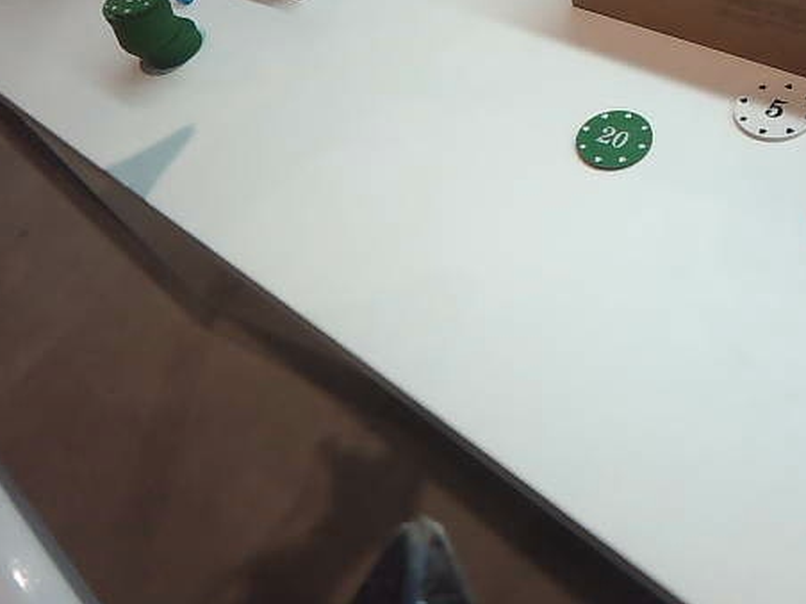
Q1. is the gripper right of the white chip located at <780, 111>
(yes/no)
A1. No

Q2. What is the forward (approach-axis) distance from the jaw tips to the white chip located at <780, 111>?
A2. 30.7 cm

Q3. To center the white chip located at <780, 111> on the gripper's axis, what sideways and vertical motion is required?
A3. Right: 14.2 cm / down: 8.1 cm

